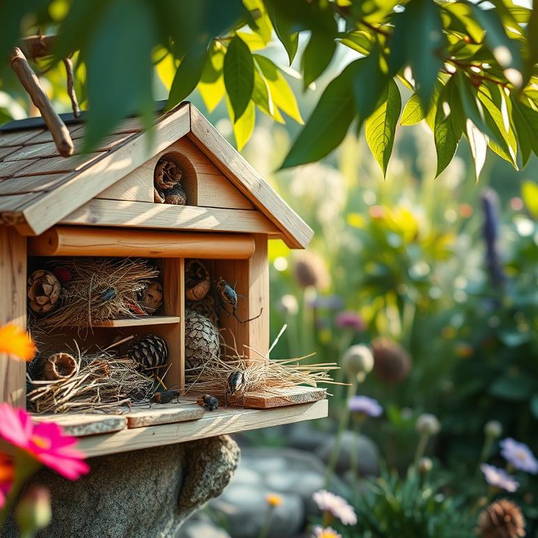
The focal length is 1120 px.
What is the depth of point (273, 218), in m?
0.917
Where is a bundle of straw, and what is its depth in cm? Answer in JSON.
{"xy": [92, 387], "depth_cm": 82.6}
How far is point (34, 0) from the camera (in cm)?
54.6
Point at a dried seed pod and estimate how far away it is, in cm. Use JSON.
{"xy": [199, 340], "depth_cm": 93.2}
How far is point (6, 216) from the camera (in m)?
0.741
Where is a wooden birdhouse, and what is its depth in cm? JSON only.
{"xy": [64, 250], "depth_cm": 78.9}
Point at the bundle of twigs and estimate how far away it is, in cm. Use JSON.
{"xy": [259, 374], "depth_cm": 90.3}
